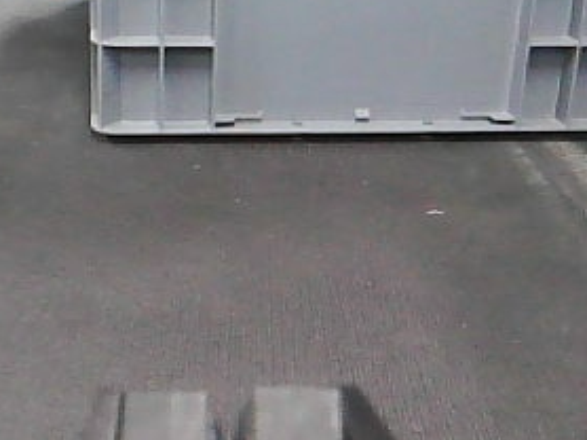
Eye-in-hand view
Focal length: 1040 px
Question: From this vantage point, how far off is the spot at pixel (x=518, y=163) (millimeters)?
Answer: 739 millimeters.

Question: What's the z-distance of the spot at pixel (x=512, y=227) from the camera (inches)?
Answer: 25.0 inches.

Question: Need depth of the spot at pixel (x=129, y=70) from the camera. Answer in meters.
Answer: 0.729 meters.

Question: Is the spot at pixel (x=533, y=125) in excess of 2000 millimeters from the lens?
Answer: No.

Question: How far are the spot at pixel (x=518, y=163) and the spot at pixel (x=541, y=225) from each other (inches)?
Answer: 4.3 inches.

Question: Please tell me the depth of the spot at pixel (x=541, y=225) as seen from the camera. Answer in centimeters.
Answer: 64.0 centimeters.

